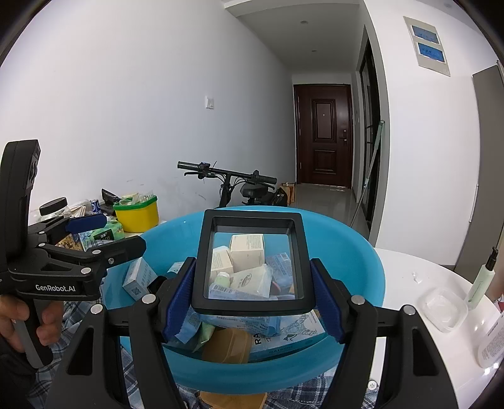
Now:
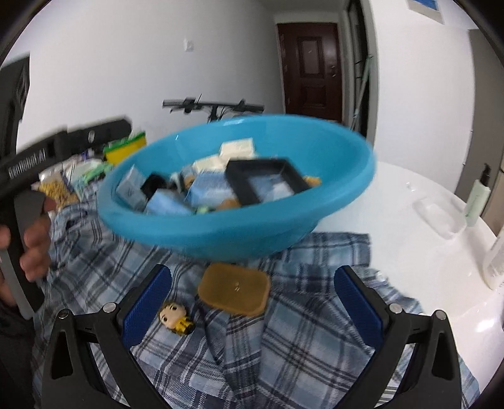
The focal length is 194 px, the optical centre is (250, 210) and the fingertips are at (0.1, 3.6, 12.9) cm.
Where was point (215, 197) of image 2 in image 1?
[223, 320]
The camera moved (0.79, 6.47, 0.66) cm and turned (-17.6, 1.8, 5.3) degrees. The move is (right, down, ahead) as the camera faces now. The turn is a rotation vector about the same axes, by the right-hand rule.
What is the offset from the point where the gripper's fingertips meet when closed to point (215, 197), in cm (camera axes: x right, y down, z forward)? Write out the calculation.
Same point in image 1: (223, 320)
Lens distortion: too large to triangulate
Estimated depth: about 17.3 cm
Right of the camera = (x - centre x) * depth / focal length = (215 - 250) * 17.3 / 194 = -3.1 cm
Down from the camera = (y - centre y) * depth / focal length = (197 - 210) * 17.3 / 194 = -1.2 cm
Offset = (right, down, depth) - fingertips = (-3.1, -1.2, 17.3) - (0.1, 3.6, 12.9) = (-3.2, -4.8, 4.4) cm
Between the fingers? no
